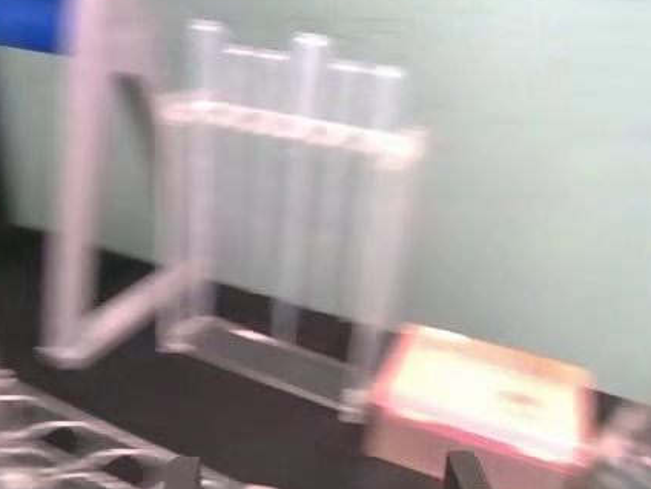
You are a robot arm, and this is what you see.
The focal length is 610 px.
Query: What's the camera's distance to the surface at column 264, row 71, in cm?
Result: 36.1
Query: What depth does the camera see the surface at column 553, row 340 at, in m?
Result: 0.791
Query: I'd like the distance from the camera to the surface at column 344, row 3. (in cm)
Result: 73.0
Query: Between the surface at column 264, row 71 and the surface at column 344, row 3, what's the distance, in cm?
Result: 41.4
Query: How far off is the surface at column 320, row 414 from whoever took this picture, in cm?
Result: 40.6
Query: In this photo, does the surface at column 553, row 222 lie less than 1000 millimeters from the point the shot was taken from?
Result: Yes.
